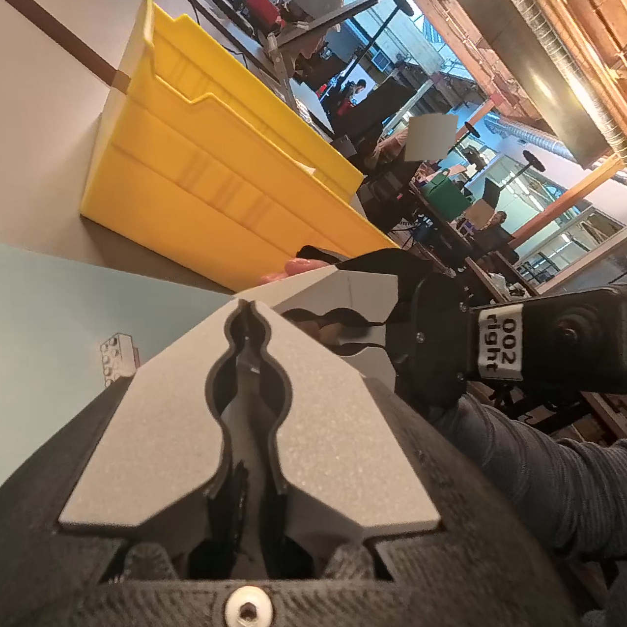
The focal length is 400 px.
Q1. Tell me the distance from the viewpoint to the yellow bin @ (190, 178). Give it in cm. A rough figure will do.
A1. ~22 cm.

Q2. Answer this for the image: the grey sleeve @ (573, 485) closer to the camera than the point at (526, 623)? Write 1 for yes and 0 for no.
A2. 0

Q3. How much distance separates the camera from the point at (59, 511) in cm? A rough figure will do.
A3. ~6 cm.

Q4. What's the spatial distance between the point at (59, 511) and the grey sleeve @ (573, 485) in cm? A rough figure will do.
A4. ~42 cm.

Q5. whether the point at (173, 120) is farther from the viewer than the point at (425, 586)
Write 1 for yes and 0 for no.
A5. 1

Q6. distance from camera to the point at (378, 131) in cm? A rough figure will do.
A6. ~418 cm.

